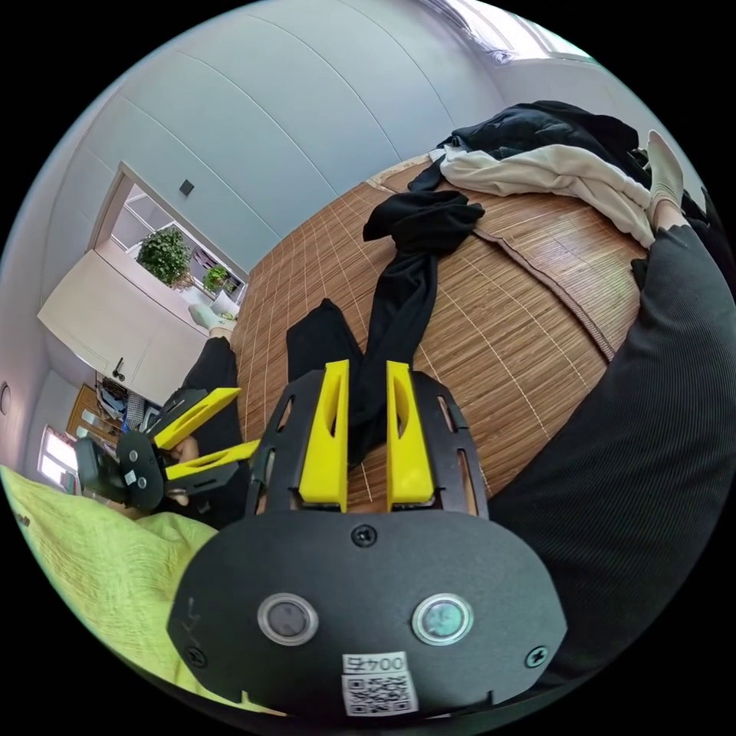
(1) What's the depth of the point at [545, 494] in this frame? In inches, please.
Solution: 6.1 in
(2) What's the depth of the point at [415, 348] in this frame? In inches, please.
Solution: 12.6 in
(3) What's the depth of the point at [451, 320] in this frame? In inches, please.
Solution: 12.3 in
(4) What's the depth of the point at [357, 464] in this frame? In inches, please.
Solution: 11.4 in
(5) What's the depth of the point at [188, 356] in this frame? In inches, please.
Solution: 72.2 in
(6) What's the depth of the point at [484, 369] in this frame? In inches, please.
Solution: 10.2 in
